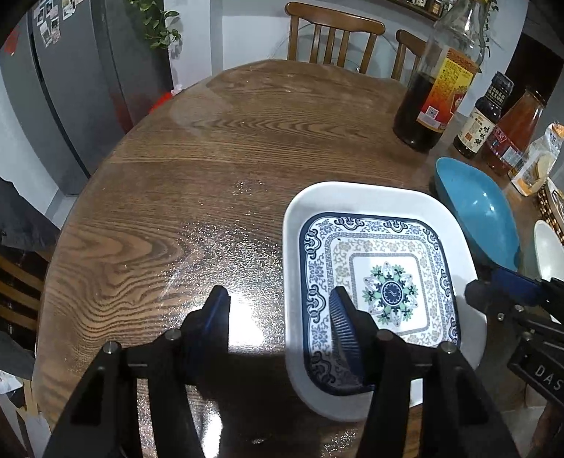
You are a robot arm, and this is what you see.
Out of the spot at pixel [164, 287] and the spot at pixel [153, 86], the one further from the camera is the spot at pixel [153, 86].
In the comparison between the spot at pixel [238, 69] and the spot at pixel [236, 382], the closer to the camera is the spot at pixel [236, 382].
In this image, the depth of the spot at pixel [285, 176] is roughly 17.9 cm.
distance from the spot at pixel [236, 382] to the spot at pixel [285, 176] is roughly 15.1 cm
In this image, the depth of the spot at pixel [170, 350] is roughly 6.1 cm.
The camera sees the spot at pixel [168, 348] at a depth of 6.2 cm.
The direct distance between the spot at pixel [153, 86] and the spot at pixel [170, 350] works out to 122.5 cm.
